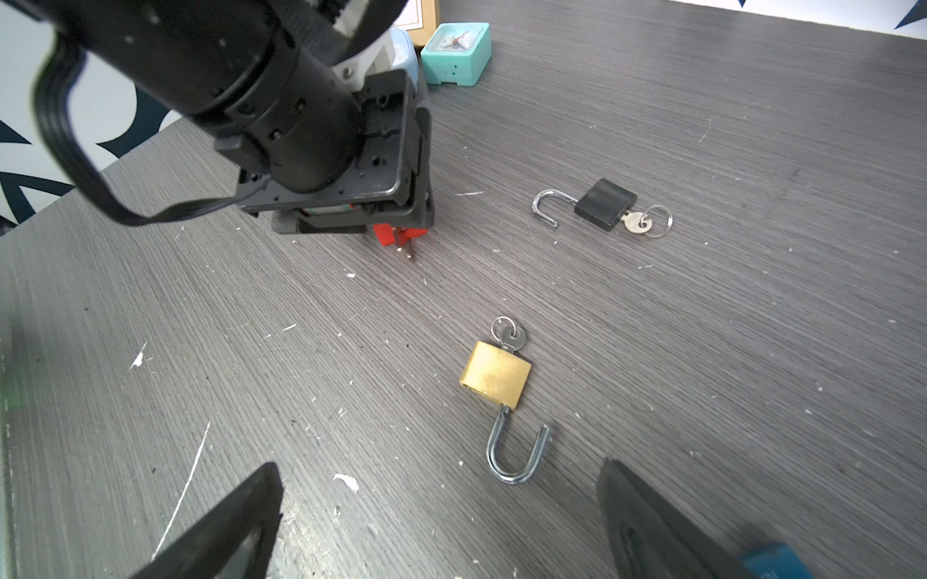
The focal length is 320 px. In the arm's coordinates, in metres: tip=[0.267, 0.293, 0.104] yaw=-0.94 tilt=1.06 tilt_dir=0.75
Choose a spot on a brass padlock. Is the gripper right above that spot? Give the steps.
Brass padlock: at (494, 375)
Spot straight below the gripper: (476, 496)
Gap right in the picture: about 0.015 m
Gap up in the picture: about 0.056 m
Picture right, in the arm's axes = (cos(yaw), sin(yaw)) = (cos(-0.94), sin(-0.94)) = (0.590, -0.808)
Picture up, in the arm's axes = (-sin(yaw), cos(yaw)) = (0.808, 0.590)
Move = gap right * picture right + gap up * picture up = 0.015 * (0.590, -0.808) + 0.056 * (0.808, 0.590) = (0.054, 0.021) m
Target = tip + move = (0.267, 0.293) + (0.054, 0.021) = (0.321, 0.314) m
Distance to move = sqrt(0.054^2 + 0.021^2) = 0.058 m
Lined up (within 0.02 m)? 0.058 >= 0.02, so no
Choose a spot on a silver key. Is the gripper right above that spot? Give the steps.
Silver key: at (639, 226)
Spot straight below the gripper: (476, 496)
Gap right in the picture: about 0.123 m
Gap up in the picture: about 0.148 m
Picture right, in the arm's axes = (cos(yaw), sin(yaw)) = (cos(-0.94), sin(-0.94)) = (0.590, -0.808)
Picture up, in the arm's axes = (-sin(yaw), cos(yaw)) = (0.808, 0.590)
Move = gap right * picture right + gap up * picture up = 0.123 * (0.590, -0.808) + 0.148 * (0.808, 0.590) = (0.192, -0.012) m
Target = tip + move = (0.267, 0.293) + (0.192, -0.012) = (0.459, 0.281) m
Distance to move = sqrt(0.192^2 + (-0.012)^2) = 0.192 m
Lined up (within 0.02 m)? 0.192 >= 0.02, so no
